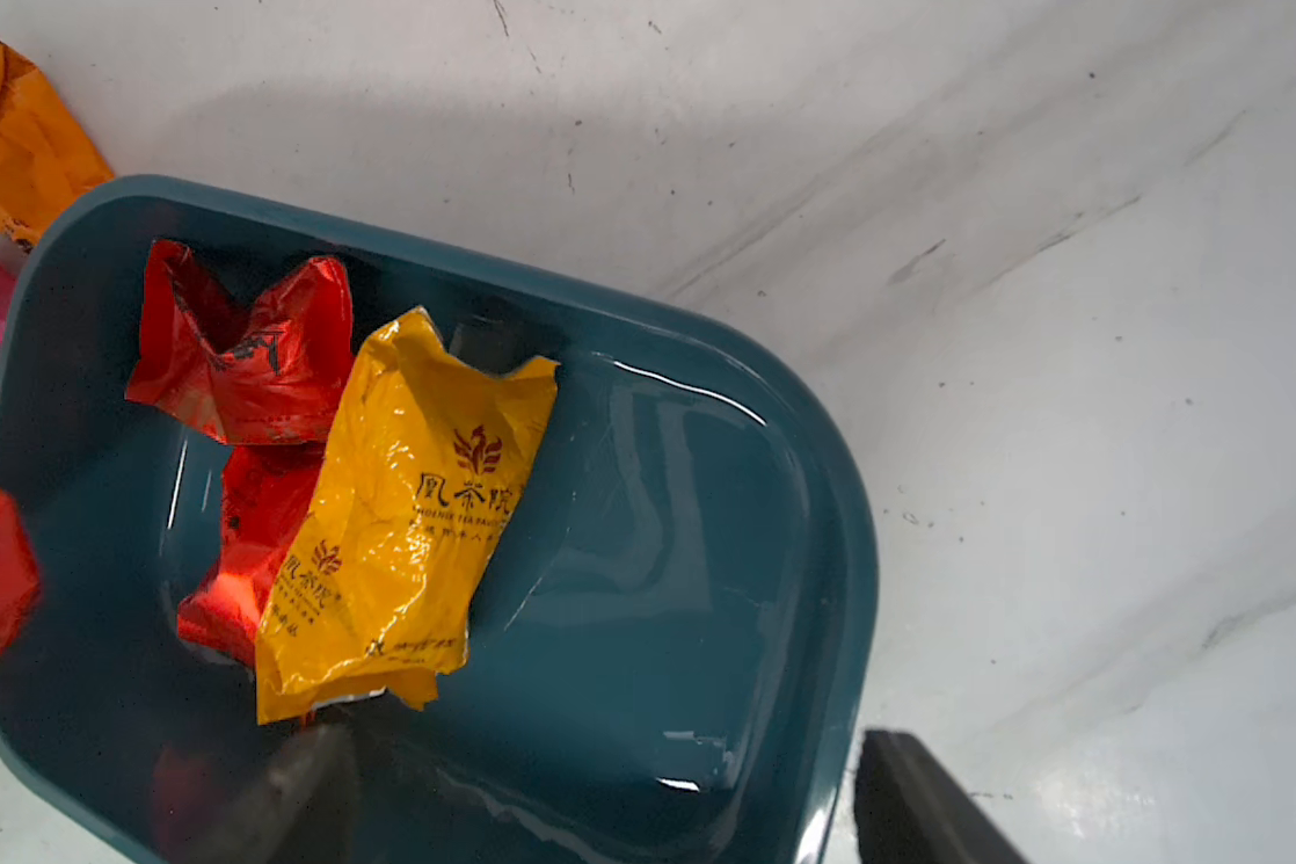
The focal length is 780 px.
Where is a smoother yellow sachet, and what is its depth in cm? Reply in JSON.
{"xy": [436, 430], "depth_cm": 19.3}
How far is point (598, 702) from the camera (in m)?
0.228
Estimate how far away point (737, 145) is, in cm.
22.3
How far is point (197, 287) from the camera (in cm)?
23.9
